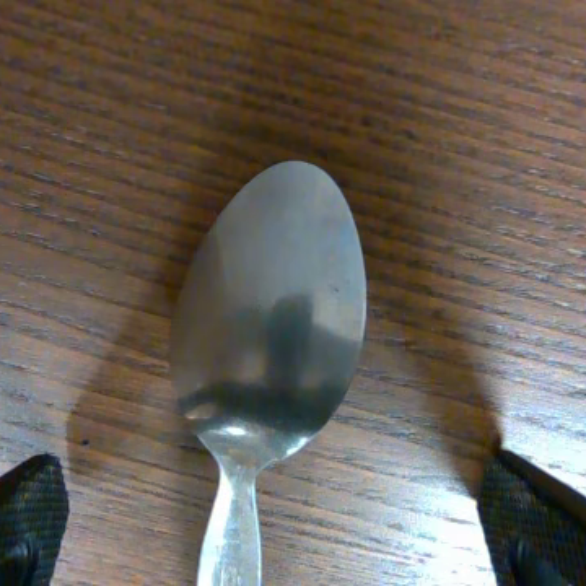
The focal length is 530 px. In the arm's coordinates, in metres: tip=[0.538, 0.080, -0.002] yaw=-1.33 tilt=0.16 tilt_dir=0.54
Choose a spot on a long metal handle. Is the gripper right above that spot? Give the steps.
Long metal handle: pixel (230, 559)
Where the gripper would land: (271, 481)
Gap right in the image: about -0.007 m
Gap up in the image: about -0.010 m
Image right, in the arm's axes = (cos(yaw), sin(yaw)) = (cos(-1.33), sin(-1.33)) = (0.238, -0.971)
Image up, in the arm's axes = (-sin(yaw), cos(yaw)) = (0.971, 0.238)
Move = gap right * image right + gap up * image up = -0.007 * (0.238, -0.971) + (-0.010) * (0.971, 0.238) = (-0.011, 0.004) m
Target = tip + move = (0.538, 0.080) + (-0.011, 0.004) = (0.527, 0.084) m
Distance to move = sqrt((-0.011)^2 + 0.004^2) = 0.012 m
Lined up (within 0.02 m)? 0.012 < 0.02, so yes
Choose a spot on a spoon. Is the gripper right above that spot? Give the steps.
Spoon: pixel (269, 316)
Where the gripper would land: (271, 481)
Gap right in the image: about 0.000 m
Gap up in the image: about 0.034 m
Image right, in the arm's axes = (cos(yaw), sin(yaw)) = (cos(-1.33), sin(-1.33)) = (0.238, -0.971)
Image up, in the arm's axes = (-sin(yaw), cos(yaw)) = (0.971, 0.238)
Move = gap right * image right + gap up * image up = 0.000 * (0.238, -0.971) + 0.034 * (0.971, 0.238) = (0.033, 0.008) m
Target = tip + move = (0.538, 0.080) + (0.033, 0.008) = (0.571, 0.088) m
Distance to move = sqrt(0.033^2 + 0.008^2) = 0.034 m
Lined up (within 0.02 m)? 0.034 >= 0.02, so no
